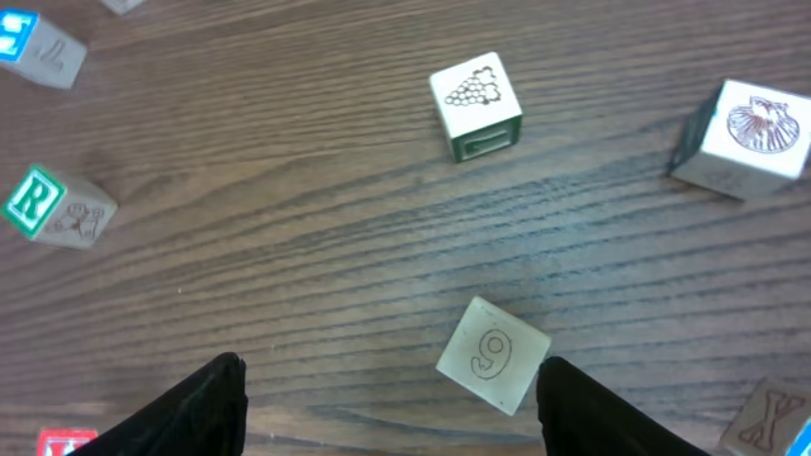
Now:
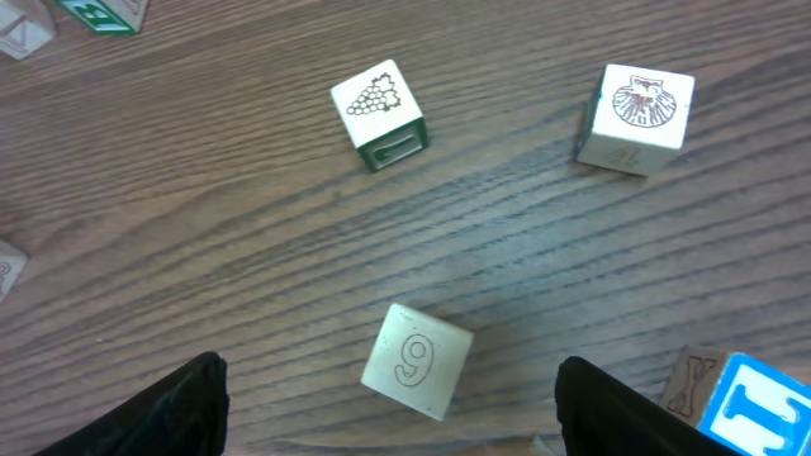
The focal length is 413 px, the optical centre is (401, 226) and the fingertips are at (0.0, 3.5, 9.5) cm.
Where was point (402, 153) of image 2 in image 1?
[490, 147]
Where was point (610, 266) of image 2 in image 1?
[692, 287]
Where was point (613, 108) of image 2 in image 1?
[728, 128]
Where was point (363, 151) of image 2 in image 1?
[456, 142]
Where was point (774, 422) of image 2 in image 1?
out of view
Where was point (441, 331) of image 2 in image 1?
[520, 330]
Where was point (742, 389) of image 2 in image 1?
out of view
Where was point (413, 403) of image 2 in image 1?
[486, 395]
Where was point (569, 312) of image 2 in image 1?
[644, 327]
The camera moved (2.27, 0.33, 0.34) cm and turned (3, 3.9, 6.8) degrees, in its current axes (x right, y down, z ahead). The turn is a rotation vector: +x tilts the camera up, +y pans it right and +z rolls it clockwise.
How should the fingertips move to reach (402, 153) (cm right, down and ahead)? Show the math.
In image 1: (490, 147)
Lens distortion: small
Corrected for the turn = (490, 147) rotated by (-3, -3.9, -6.8) degrees = (452, 162)
Shift in x = 452 − 402 = 50 px
Pixels from centre = 452 − 401 = 51 px
Depth = (focal length × move right − pixels from centre × move ahead) / shift = (413 × 2.27 − 51 × 0.34) / 50 = (937.51 − 17.34) / 50 = 920.17 / 50 = 18.4 cm
Right of the camera = (x − centre x) × depth / focal length = (402 − 401) × 18.4 / 413 = 0.0 cm
Down from the camera = (y − centre y) × depth / focal length = (153 − 226) × 18.4 / 413 = -3.3 cm
Offset = (right, down, depth) − fingertips = (0.0, -3.3, 18.4) − (0.0, 3.5, 9.5) = (0.0, -6.8, 8.9) cm
Between the fingers? no
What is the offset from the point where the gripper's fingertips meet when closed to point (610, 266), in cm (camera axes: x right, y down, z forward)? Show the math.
In image 1: (692, 287)
Lens distortion: small
Corrected for the turn = (692, 287) rotated by (-3, -3.9, -6.8) degrees = (660, 274)
Shift in x = 660 − 610 = 50 px
Pixels from centre = 660 − 401 = 259 px
Depth = (focal length × move right − pixels from centre × move ahead) / shift = (413 × 2.27 − 259 × 0.34) / 50 = (937.51 − 88.06) / 50 = 849.45 / 50 = 17.0 cm
Right of the camera = (x − centre x) × depth / focal length = (610 − 401) × 17.0 / 413 = 8.6 cm
Down from the camera = (y − centre y) × depth / focal length = (266 − 226) × 17.0 / 413 = 1.6 cm
Offset = (right, down, depth) − fingertips = (8.6, 1.6, 17.0) − (0.0, 3.5, 9.5) = (8.6, -1.9, 7.5) cm
Between the fingers? no
